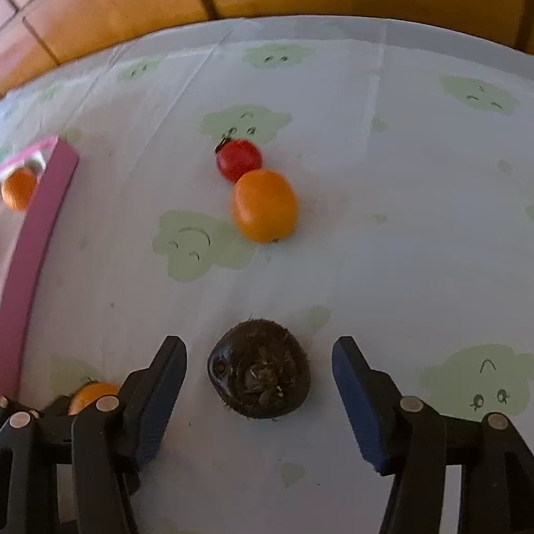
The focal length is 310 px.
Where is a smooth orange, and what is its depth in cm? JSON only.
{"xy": [19, 186], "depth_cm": 21.6}
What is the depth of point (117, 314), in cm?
17.8
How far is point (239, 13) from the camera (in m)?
0.305
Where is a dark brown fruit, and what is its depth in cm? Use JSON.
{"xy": [258, 366], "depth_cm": 12.4}
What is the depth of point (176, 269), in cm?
17.9
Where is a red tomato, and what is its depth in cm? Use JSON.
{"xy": [238, 156], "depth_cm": 17.7}
